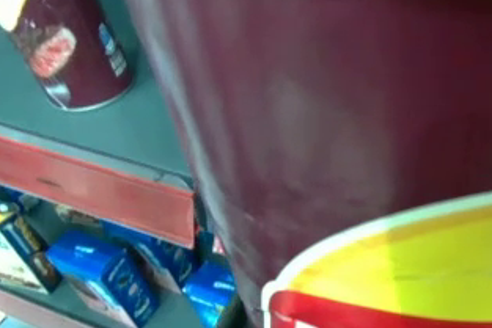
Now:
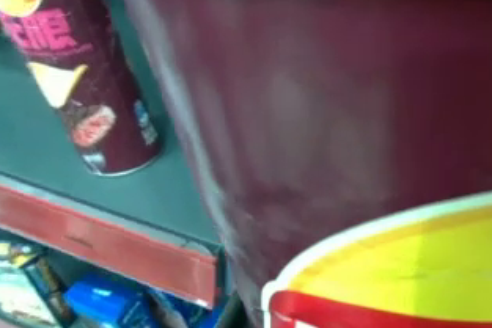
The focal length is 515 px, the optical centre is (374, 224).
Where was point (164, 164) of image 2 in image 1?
[136, 97]
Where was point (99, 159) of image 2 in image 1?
[63, 91]
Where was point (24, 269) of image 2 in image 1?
[1, 228]
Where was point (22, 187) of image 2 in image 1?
out of view
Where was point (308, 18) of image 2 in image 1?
on the gripper
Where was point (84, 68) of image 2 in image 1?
out of view
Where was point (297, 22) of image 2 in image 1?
on the gripper
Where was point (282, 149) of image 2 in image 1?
on the gripper
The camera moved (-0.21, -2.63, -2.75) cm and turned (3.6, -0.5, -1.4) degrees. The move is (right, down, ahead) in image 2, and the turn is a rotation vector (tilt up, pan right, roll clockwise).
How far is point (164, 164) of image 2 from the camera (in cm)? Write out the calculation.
In image 1: (136, 97)
Lens distortion: small
Without the rotation = (136, 97) rotated by (-3.6, 0.5, 1.4) degrees = (147, 126)
Parallax in y = 126 - 164 = -38 px
Pixels from centre = 126 - 224 = -98 px
Depth = (focal length * move down - pixels from centre * move ahead) / parallax = (515 * (-2.63) - (-98) * (-2.75)) / (-38) = (-1354.45 - 269.5) / (-38) = -1623.95 / (-38) = 42.7 cm
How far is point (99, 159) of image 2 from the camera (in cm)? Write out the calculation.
In image 1: (63, 91)
Lens distortion: small
Without the rotation = (63, 91) rotated by (-3.6, 0.5, 1.4) degrees = (76, 118)
Parallax in y = 118 - 159 = -41 px
Pixels from centre = 118 - 224 = -106 px
Depth = (focal length * move down - pixels from centre * move ahead) / parallax = (515 * (-2.63) - (-106) * (-2.75)) / (-41) = (-1354.45 - 291.5) / (-41) = -1645.95 / (-41) = 40.1 cm
